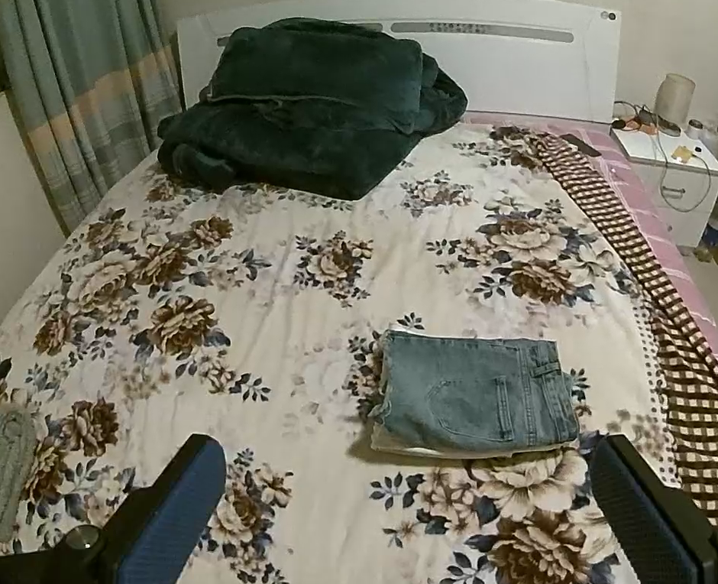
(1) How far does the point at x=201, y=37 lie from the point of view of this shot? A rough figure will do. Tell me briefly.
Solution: The camera sees the point at x=201, y=37 at a depth of 184 cm.
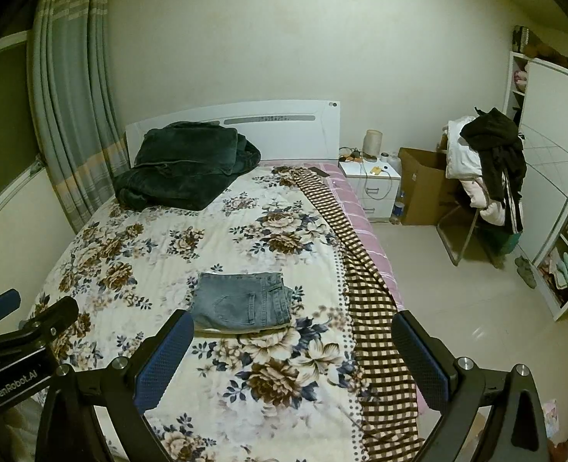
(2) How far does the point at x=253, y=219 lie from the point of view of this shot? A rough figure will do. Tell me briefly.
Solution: The camera sees the point at x=253, y=219 at a depth of 126 cm.
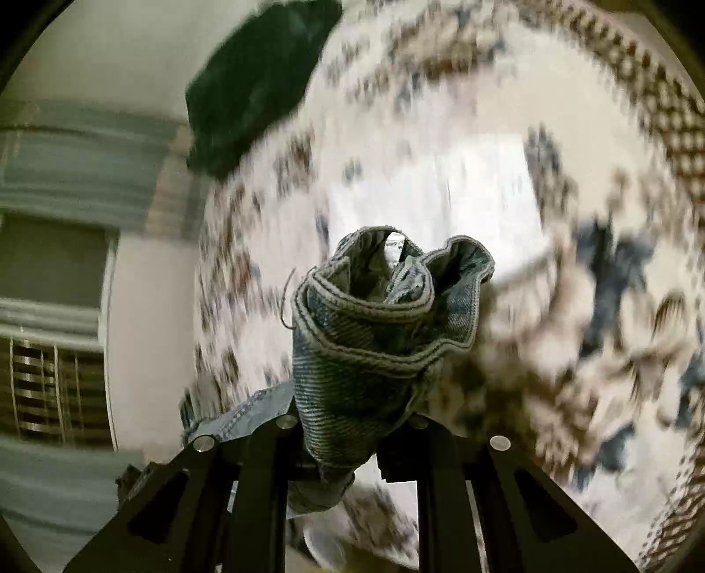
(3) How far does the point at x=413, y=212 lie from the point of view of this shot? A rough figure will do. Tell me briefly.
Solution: The camera sees the point at x=413, y=212 at a depth of 35 cm.
